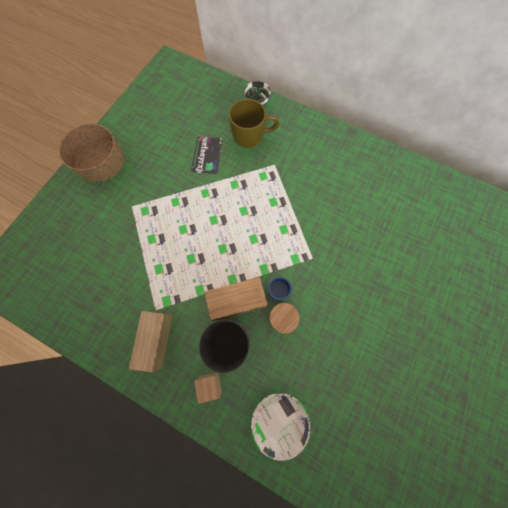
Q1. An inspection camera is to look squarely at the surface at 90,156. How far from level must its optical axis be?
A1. 90 degrees

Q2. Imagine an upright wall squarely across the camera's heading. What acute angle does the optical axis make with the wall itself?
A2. 15 degrees

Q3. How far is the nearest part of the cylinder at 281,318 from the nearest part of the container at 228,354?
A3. 0.041 m

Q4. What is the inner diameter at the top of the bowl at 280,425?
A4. 0.084 m

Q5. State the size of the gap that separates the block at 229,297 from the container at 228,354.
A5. 0.006 m

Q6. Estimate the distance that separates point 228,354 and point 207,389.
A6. 0.061 m

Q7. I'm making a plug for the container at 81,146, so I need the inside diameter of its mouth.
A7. 0.100 m

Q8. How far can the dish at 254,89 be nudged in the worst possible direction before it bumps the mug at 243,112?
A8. 0.028 m

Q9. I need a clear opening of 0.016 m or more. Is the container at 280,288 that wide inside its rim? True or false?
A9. true

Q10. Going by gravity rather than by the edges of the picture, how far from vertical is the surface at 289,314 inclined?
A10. 90 degrees

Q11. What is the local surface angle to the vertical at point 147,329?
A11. 90 degrees

